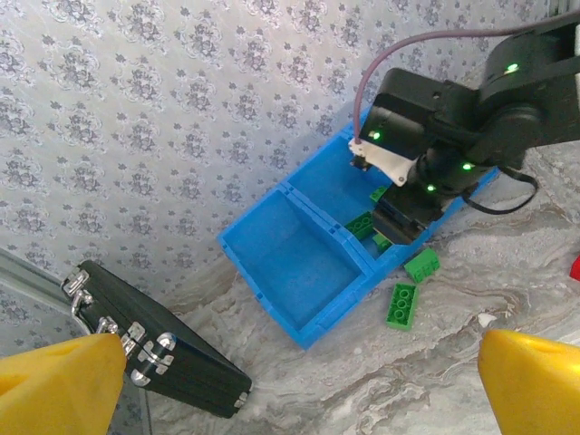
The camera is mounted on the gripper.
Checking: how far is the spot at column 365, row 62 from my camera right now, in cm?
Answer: 68.4 cm
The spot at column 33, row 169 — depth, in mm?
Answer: 546 mm
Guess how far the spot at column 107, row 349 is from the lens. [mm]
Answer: 86 mm
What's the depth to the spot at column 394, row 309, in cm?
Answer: 51.9 cm
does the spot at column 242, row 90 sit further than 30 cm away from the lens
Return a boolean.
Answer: True
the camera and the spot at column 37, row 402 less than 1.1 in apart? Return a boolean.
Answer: False
